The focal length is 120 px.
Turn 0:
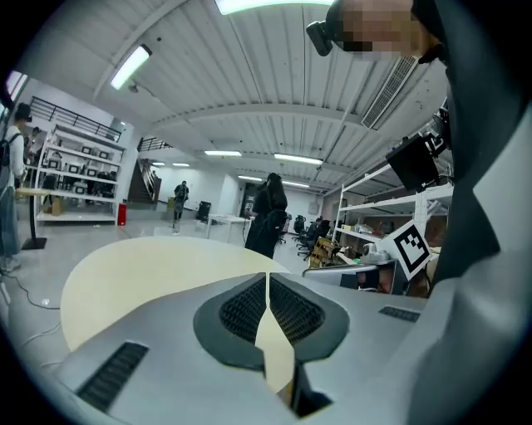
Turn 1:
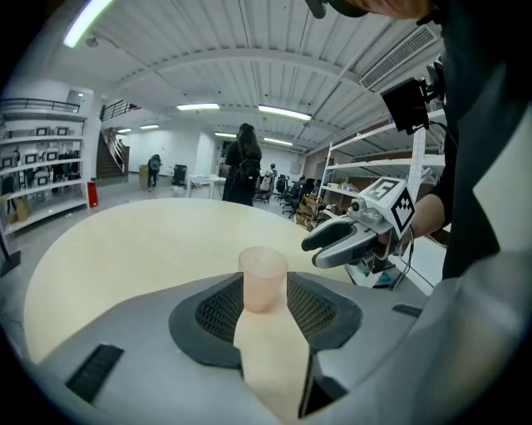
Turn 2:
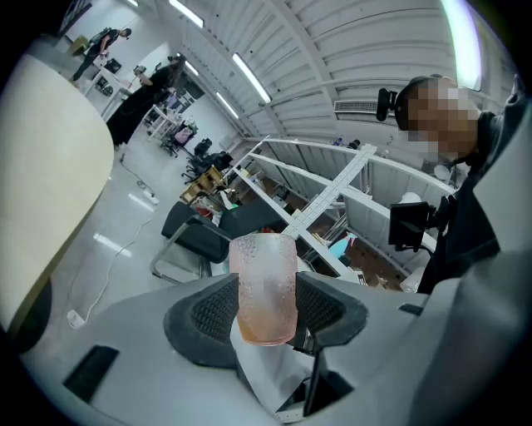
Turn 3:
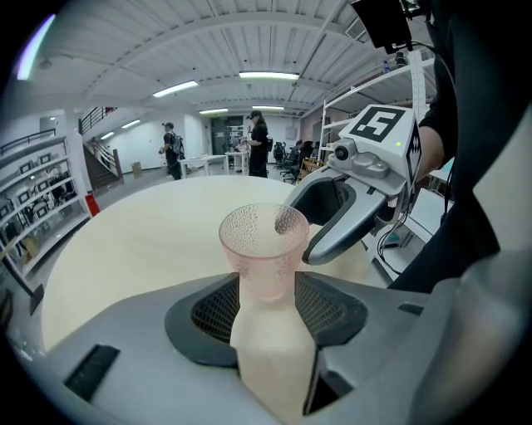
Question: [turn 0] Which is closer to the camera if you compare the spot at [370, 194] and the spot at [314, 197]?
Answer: spot at [370, 194]

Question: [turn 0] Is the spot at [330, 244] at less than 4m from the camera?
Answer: yes

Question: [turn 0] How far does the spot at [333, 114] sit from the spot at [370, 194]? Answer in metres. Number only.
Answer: 1.8

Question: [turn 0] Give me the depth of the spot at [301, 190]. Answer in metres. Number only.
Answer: 5.0

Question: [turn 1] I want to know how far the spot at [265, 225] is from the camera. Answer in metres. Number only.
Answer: 0.6

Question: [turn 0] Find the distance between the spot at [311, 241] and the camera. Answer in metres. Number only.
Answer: 3.2

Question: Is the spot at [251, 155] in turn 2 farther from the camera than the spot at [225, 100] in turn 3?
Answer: no

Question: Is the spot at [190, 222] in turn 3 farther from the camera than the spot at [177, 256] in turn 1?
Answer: yes

